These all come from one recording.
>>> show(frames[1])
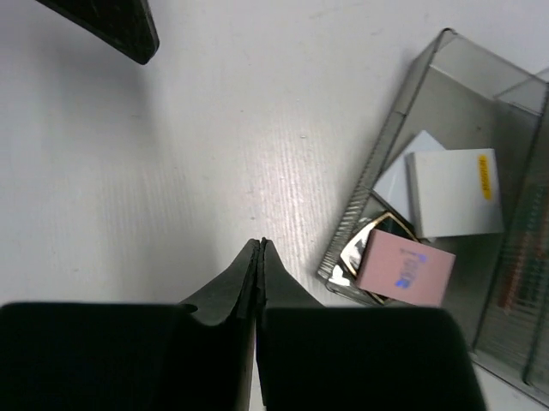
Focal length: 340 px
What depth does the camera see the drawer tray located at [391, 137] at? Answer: 280 mm
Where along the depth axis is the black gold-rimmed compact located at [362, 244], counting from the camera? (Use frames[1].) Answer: 290 mm
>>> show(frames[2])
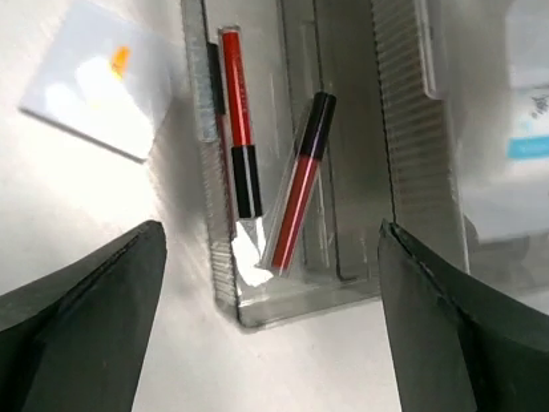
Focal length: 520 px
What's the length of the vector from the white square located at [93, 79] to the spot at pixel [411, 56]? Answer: 187 mm
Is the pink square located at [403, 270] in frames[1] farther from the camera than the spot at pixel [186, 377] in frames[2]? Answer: nope
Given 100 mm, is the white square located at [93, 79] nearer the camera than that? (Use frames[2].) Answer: nope
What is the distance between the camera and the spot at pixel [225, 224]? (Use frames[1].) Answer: 303 mm
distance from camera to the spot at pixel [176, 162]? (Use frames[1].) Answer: 301 mm
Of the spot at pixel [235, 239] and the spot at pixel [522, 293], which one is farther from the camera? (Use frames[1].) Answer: the spot at pixel [235, 239]
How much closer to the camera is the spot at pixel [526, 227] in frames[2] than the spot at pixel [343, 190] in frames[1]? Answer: 81 mm
